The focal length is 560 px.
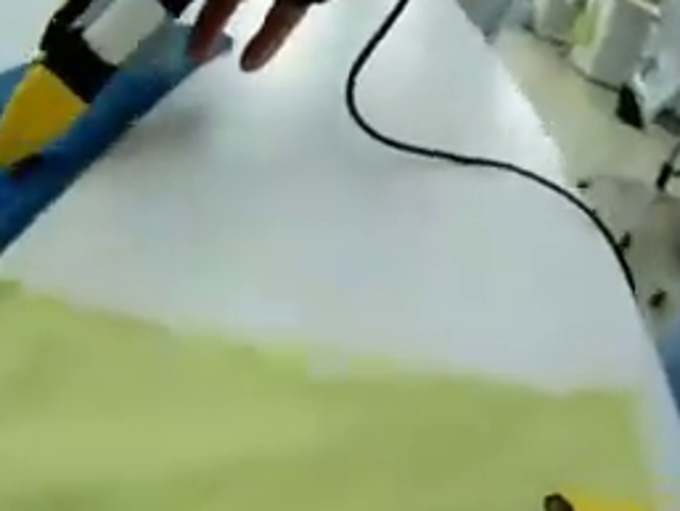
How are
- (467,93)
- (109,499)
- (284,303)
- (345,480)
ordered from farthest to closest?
(467,93), (284,303), (345,480), (109,499)

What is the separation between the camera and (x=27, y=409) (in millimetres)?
131

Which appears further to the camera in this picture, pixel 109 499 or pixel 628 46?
pixel 628 46

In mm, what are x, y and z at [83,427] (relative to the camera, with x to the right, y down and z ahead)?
(-66, 46, 132)

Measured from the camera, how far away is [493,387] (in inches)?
7.09

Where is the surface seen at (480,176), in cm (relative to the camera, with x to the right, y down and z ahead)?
(7.8, -4.3, 30.3)

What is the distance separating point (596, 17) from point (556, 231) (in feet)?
14.286

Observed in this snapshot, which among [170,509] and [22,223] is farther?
[22,223]

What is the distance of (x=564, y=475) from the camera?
0.159m

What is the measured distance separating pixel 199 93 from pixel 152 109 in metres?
0.037

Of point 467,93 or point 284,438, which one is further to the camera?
point 467,93

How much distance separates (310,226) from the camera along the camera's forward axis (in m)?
0.229

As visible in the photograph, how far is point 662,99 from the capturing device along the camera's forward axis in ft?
5.877

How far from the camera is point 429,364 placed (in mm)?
184

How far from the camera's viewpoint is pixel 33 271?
0.563 feet

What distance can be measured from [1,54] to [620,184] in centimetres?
242.4

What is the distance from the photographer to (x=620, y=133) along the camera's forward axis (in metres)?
2.985

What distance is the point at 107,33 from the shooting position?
20.3 cm

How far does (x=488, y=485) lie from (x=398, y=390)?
41mm

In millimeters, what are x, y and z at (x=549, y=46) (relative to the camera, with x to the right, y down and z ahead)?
(1862, -1753, 4386)

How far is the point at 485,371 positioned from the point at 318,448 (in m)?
0.069

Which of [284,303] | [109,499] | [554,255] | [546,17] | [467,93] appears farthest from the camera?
[546,17]

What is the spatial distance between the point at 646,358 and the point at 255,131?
0.220 metres
